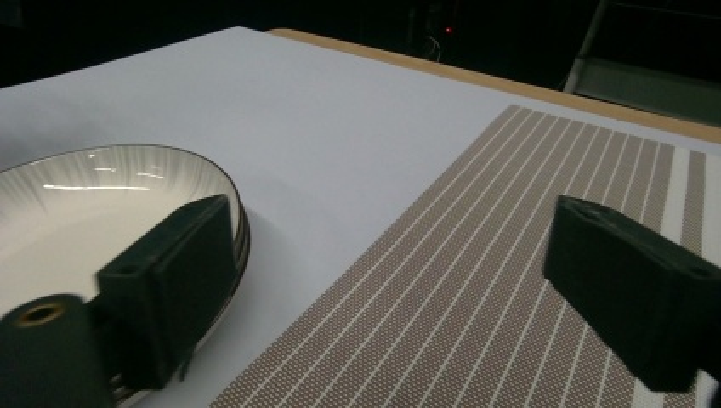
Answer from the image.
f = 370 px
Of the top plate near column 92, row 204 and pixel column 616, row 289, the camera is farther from the top plate near column 92, row 204.
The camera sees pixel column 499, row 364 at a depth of 17.8 centimetres.
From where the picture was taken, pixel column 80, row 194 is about 24.4 centimetres away.
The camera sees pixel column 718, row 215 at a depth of 26.0 centimetres.
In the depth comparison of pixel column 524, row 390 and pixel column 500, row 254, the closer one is pixel column 524, row 390.
